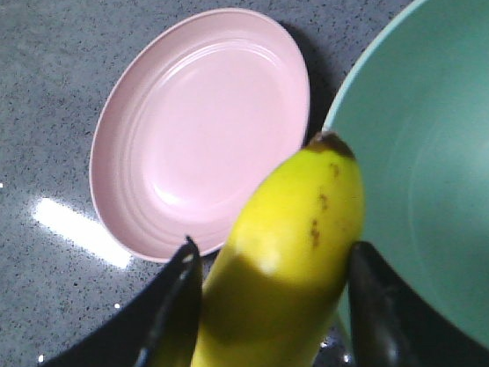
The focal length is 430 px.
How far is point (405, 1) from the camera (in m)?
0.30
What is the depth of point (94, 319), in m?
0.33
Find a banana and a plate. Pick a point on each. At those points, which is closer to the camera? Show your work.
Banana: pixel (273, 284), depth ≈ 10.2 cm
Plate: pixel (206, 113), depth ≈ 34.8 cm
Depths: 10.2 < 34.8
Answer: banana
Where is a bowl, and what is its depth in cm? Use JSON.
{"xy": [440, 109], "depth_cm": 21.6}
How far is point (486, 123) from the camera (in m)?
0.22
